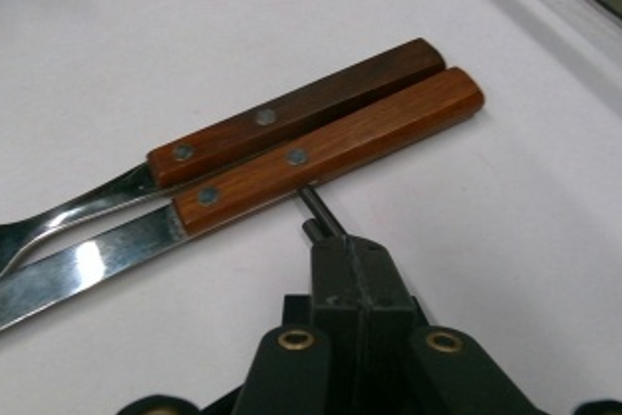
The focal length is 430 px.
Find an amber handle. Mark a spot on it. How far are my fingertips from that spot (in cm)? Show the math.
Where the fingertips would meet: at (336, 263), depth ≈ 11.2 cm
Amber handle: at (430, 106), depth ≈ 12.7 cm
Ahead = object depth - fingertip depth = 12.7 - 11.2 = 1.5 cm
Right of the fingertips ≈ 2.9 cm
Down from the fingertips ≈ -4.6 cm
Distance = √(ahead² + right² + down²) = √(1.5² + 2.9² + (-4.6)²) = 5.6 cm
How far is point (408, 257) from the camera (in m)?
0.117
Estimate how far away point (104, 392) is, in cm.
10.5
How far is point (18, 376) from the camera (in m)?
0.108
